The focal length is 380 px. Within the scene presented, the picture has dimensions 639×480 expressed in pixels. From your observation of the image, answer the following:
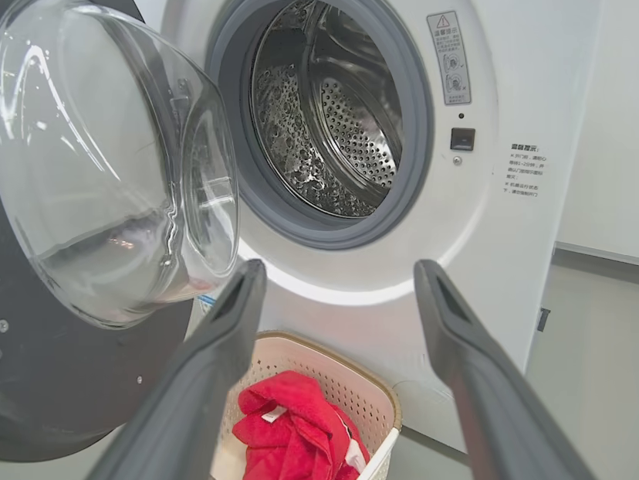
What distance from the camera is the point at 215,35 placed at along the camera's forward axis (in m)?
0.473

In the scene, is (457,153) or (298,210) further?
(298,210)

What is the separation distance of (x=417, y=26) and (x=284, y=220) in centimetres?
30.3

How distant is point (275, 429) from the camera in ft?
1.688

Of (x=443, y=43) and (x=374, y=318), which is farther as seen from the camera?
(x=374, y=318)

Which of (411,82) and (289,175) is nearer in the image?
(411,82)

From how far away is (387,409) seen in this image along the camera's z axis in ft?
1.566

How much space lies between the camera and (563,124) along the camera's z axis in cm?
29.5

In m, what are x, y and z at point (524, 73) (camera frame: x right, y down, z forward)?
(0.160, -0.131, 0.296)

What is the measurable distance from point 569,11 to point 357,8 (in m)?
0.176

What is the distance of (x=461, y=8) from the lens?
312 millimetres

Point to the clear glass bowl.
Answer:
[102,160]

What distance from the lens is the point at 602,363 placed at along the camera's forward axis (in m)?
0.599

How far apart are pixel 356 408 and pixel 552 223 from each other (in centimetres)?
36.7

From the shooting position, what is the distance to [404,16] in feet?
1.123

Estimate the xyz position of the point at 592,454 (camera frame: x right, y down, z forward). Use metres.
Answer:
(0.391, 0.307, 0.497)

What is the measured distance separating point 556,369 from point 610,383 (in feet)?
0.277

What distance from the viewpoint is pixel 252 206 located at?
0.566 meters
